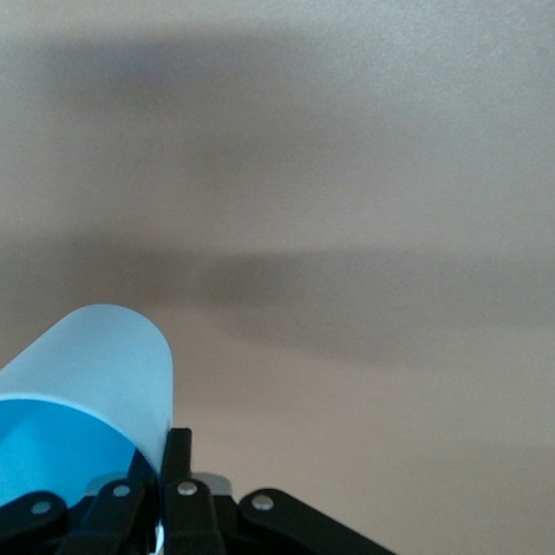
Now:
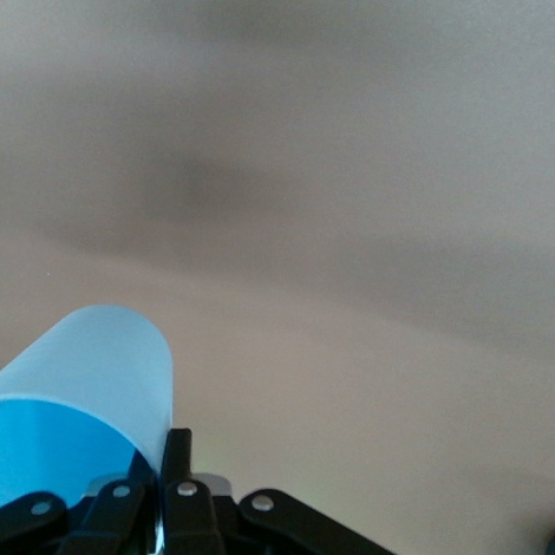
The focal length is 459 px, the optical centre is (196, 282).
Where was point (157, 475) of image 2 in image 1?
on the gripper
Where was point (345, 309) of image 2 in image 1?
[267, 443]
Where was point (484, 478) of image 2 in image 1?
out of view
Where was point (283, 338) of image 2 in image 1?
hidden
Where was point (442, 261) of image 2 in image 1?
[347, 386]
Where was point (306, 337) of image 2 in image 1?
[235, 474]
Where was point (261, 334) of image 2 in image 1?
hidden
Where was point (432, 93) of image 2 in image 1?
[295, 240]
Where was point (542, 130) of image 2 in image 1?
[402, 261]
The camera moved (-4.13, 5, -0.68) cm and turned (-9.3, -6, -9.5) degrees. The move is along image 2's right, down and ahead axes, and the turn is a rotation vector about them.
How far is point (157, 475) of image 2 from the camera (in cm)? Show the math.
Same point in image 1: it moves with the camera, so can't triangulate
Depth ≈ 13.2 cm
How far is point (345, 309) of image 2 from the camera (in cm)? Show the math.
Same point in image 1: (267, 443)
Lens distortion: small
With the camera's turn undone = (267, 443) rotated by (9.3, 6, 9.5) degrees = (292, 379)
Disparity in y = 379 - 309 = 70 px
Pixels from centre = 379 - 282 = 97 px
Depth = (focal length * move down - pixels from centre * move ahead) / disparity = (459 * 5 - 97 * (-0.68)) / 70 = (2295 - (-65.96)) / 70 = 2360.96 / 70 = 33.7 cm
